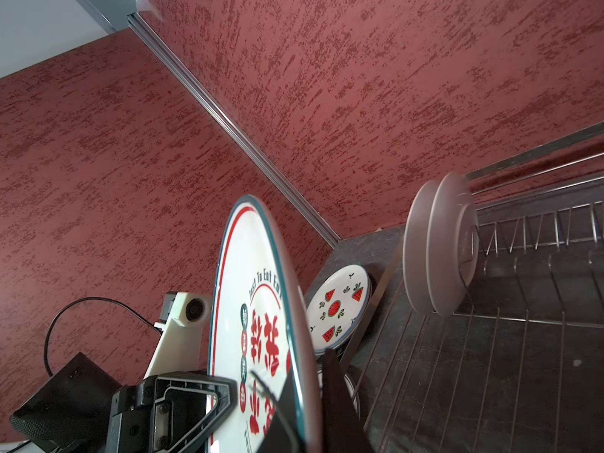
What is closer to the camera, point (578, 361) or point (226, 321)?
point (226, 321)

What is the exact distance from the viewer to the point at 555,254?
1.066 feet

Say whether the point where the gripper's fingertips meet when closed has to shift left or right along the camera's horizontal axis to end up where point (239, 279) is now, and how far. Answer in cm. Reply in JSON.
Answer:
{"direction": "left", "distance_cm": 5.0}

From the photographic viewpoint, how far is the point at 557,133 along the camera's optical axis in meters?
0.376

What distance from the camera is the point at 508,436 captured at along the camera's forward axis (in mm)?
245

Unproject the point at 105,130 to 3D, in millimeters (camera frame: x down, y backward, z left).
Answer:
(-248, -715, 540)

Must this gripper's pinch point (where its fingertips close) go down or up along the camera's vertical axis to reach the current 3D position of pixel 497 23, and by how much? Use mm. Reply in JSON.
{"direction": "up", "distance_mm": 307}

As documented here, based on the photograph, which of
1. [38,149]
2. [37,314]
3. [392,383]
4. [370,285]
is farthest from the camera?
[38,149]

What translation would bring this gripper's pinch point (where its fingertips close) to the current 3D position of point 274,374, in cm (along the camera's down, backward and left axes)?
(2.4, -4.0, 1.9)

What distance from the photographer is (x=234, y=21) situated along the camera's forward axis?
0.581 meters

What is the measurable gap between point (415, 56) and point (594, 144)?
294mm

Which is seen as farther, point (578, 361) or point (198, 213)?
point (198, 213)

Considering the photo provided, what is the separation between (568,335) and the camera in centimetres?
26.1

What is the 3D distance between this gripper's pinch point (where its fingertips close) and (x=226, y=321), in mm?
140

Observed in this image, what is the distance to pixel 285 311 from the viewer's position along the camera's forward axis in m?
0.076

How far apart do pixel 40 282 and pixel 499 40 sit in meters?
0.990

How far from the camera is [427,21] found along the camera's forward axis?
37.4 cm

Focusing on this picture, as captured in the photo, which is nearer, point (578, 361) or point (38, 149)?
point (578, 361)

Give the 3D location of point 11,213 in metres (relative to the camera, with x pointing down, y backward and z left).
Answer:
(-0.027, -0.607, 0.667)

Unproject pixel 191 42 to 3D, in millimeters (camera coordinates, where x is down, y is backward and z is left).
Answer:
(-481, -716, 308)

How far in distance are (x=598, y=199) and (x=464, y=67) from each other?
25.5 centimetres

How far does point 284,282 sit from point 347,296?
1.702ft

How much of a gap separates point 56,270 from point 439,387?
82.4 centimetres

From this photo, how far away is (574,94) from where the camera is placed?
335 millimetres

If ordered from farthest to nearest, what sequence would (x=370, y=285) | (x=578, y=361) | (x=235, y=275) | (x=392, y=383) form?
(x=370, y=285) > (x=392, y=383) > (x=578, y=361) > (x=235, y=275)

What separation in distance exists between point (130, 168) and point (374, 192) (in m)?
0.685

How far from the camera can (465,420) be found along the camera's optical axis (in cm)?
28.1
